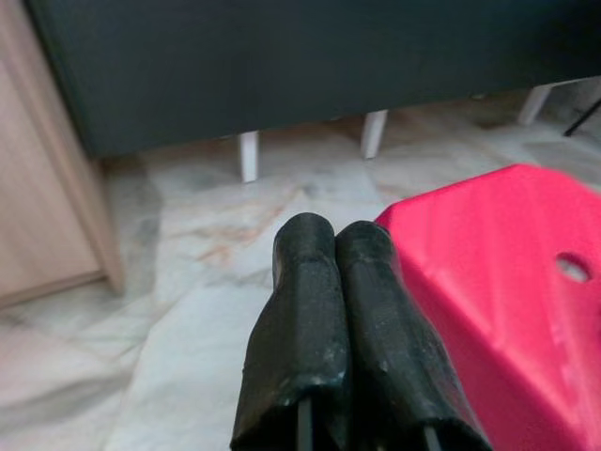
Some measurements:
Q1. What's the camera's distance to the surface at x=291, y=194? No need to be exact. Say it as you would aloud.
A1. One thousand sixty-nine millimetres

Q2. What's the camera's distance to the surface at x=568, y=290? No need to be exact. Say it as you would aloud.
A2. Three hundred six millimetres

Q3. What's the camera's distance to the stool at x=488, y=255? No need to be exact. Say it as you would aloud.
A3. Three hundred twenty-eight millimetres

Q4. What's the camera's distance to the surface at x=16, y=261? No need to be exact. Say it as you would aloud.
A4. Six hundred twenty-two millimetres

